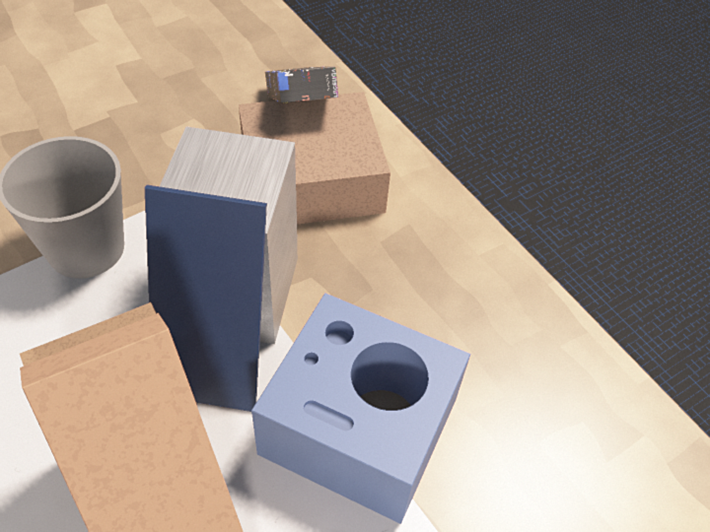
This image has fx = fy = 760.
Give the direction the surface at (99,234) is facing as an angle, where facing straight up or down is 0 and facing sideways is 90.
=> 81 deg
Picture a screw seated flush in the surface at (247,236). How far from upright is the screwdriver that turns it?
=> 67 deg
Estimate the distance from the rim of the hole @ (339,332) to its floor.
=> 1 centimeter
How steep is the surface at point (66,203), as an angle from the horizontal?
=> 81 deg
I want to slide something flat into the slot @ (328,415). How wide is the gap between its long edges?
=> 1 centimeter
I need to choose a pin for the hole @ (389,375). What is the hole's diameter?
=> 5 centimeters
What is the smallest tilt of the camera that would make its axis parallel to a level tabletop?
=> 52 deg
